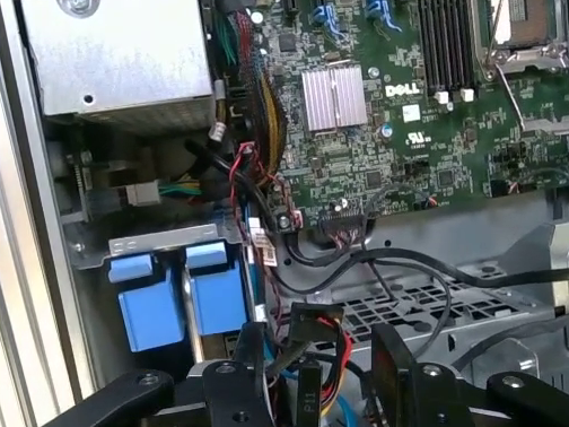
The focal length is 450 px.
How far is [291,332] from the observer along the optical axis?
19.9 cm

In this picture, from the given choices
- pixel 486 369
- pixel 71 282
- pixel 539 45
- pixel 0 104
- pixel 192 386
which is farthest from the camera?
pixel 539 45

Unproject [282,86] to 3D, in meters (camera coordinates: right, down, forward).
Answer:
(-0.001, -0.091, 0.321)

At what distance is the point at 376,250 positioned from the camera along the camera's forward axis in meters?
0.334

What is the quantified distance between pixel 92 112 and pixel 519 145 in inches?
12.46

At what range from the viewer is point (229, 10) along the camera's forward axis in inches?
9.58

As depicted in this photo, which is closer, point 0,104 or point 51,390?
point 0,104

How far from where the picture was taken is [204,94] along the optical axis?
17.3 cm

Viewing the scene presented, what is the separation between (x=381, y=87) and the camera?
33.2 centimetres

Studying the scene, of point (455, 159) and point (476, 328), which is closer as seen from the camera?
point (476, 328)

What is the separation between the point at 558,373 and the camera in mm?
287

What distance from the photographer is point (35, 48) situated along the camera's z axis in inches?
6.38

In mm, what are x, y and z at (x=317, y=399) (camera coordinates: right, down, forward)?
(12, 66, 157)

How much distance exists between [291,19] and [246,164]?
0.398 feet

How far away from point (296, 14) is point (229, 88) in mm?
70

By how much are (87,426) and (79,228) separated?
0.123 meters

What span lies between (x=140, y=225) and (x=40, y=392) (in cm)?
21.0

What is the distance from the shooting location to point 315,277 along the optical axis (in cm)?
35.3

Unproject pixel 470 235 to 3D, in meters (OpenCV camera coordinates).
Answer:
(0.155, 0.018, 0.370)

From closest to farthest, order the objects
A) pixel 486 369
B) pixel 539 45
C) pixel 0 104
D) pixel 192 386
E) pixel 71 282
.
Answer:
pixel 192 386
pixel 71 282
pixel 486 369
pixel 0 104
pixel 539 45

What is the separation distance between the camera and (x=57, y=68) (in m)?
0.164

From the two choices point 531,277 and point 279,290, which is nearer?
point 531,277

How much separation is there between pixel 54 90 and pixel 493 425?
0.174m
